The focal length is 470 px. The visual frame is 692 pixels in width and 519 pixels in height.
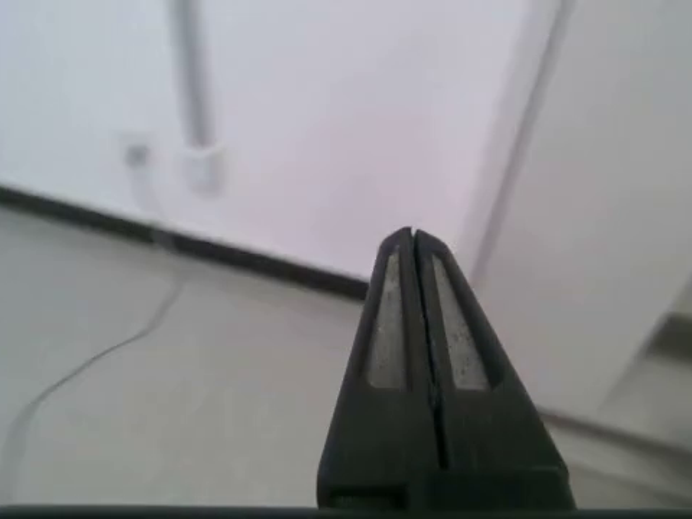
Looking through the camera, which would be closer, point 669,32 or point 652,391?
point 669,32

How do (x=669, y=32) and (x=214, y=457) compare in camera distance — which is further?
(x=214, y=457)

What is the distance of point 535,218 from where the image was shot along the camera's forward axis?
0.575m

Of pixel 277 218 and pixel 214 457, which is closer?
pixel 214 457

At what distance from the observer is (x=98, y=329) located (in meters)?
1.044

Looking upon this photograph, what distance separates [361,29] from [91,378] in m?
0.831

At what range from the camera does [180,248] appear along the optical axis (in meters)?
1.204

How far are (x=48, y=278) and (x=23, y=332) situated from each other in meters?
0.155

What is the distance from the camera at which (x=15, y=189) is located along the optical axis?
1.270m

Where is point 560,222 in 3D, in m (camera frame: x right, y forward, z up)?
(0.266, 0.571, 0.046)

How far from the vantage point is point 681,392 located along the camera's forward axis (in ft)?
2.537

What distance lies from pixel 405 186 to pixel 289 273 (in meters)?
0.375

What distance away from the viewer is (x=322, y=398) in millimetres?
937

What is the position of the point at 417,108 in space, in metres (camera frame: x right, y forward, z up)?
(0.128, 0.841, 0.269)

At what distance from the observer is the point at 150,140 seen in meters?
1.051

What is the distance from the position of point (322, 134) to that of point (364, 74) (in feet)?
0.477

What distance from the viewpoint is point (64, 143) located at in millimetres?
1132

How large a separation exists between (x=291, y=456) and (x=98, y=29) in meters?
0.887

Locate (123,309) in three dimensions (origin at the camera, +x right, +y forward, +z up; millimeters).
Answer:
(-498, 1084, -112)

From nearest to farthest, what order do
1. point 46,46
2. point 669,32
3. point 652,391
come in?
point 669,32 → point 652,391 → point 46,46

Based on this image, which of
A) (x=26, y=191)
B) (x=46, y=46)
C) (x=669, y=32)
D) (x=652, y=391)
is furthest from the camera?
(x=26, y=191)

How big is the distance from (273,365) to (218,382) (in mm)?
112

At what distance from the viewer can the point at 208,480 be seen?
814 mm
